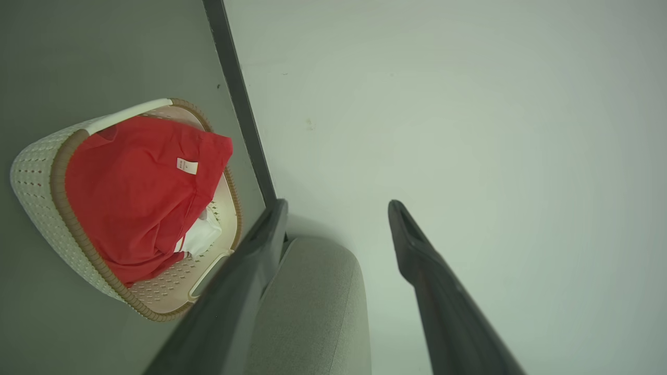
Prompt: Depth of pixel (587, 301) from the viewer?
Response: ~29.0 inches

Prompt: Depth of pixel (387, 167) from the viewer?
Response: ~26.7 inches

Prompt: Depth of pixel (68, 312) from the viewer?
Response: ~13.6 inches

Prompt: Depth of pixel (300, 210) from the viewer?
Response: ~32.2 inches

